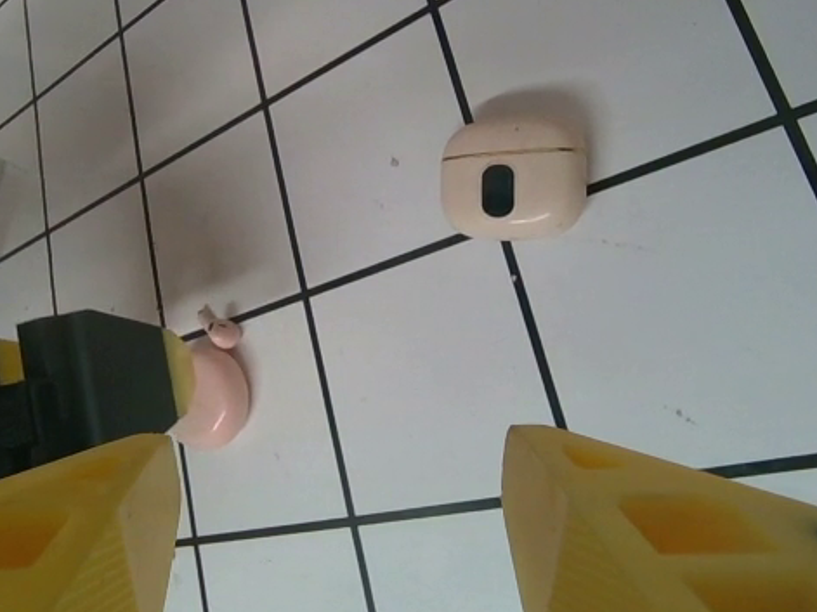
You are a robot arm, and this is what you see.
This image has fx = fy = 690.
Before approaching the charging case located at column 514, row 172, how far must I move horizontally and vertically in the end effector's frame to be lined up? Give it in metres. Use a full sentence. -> Aligning the claw with the charging case located at column 514, row 172 in the tool frame takes 0.065m to the right and 0.022m down.
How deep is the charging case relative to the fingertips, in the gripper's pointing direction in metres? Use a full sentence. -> For the fingertips to be even with the charging case, the arm must advance 0.155m.
